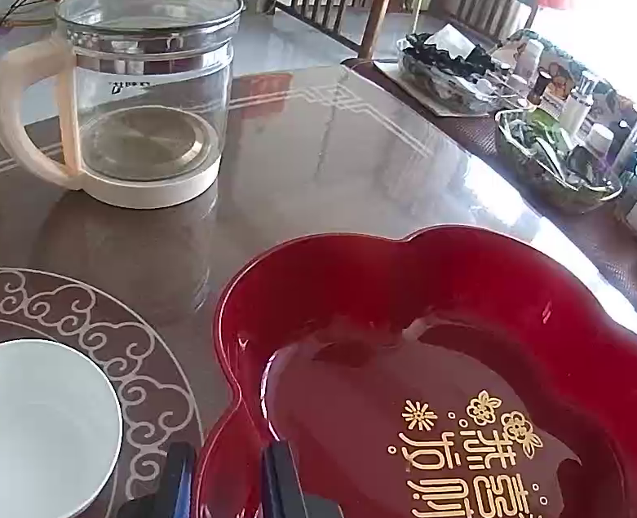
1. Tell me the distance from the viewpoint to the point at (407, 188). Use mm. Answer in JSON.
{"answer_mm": 557}
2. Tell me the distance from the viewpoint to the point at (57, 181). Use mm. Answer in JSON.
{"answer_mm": 401}
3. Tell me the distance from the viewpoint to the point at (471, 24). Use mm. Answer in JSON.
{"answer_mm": 2995}
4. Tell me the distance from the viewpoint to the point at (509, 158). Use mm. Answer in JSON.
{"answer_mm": 774}
